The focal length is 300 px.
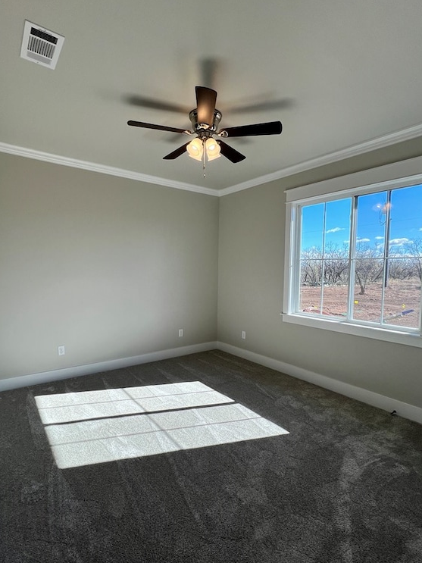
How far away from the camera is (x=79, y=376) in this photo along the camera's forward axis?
377 centimetres

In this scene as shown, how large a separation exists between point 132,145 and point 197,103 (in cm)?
138

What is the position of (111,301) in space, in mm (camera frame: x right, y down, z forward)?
(-1352, 271, 4062)

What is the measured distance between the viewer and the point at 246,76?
6.74 feet

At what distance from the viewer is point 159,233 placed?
14.7 ft

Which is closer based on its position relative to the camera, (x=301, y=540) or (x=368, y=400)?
(x=301, y=540)

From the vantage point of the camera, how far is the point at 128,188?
4.15 m

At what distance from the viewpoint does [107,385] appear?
139 inches

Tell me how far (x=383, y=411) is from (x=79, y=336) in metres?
3.55

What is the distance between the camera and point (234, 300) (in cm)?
485

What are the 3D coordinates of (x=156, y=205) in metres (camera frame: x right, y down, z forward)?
(-0.80, -1.10, 4.43)

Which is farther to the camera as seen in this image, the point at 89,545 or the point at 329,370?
the point at 329,370

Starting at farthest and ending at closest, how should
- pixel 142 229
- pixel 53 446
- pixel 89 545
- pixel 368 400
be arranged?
pixel 142 229, pixel 368 400, pixel 53 446, pixel 89 545

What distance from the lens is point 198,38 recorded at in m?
1.75

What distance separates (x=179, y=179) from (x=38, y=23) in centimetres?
283

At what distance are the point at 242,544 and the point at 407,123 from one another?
3.37 metres

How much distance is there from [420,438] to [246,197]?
3537 mm

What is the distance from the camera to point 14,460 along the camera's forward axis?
214 cm

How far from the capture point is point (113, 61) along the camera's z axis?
1928 millimetres

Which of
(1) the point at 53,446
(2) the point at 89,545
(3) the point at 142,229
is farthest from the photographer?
(3) the point at 142,229

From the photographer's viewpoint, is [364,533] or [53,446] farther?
[53,446]

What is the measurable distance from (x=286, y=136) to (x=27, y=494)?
3508 millimetres

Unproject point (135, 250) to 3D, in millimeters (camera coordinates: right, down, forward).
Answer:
(-1064, -435, 4253)
